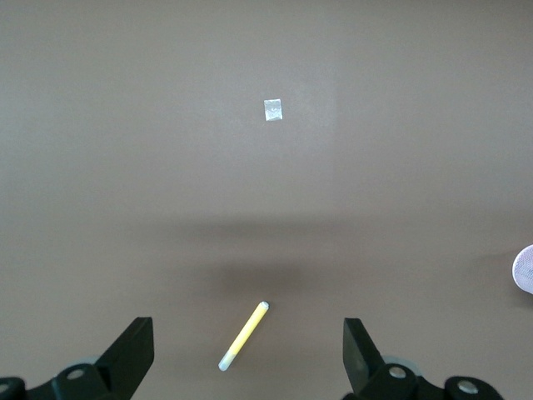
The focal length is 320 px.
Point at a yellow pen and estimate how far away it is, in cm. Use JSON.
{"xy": [245, 335], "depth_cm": 51.2}
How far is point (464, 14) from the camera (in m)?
0.453
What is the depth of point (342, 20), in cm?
45.6
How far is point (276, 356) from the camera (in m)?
0.529
